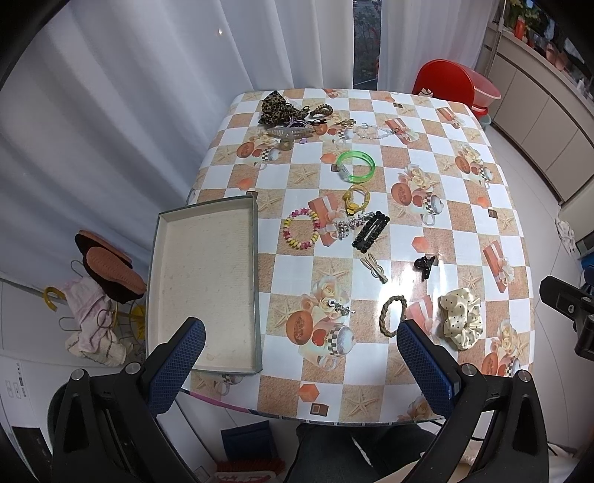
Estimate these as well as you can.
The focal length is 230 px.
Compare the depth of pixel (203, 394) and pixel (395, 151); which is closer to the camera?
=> Pixel (203, 394)
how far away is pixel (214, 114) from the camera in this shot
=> 561 millimetres
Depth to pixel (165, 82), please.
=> 334 millimetres
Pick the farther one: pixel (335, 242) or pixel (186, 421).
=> Pixel (186, 421)
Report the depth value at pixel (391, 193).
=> 398 millimetres
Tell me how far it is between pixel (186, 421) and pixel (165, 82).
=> 1253 millimetres
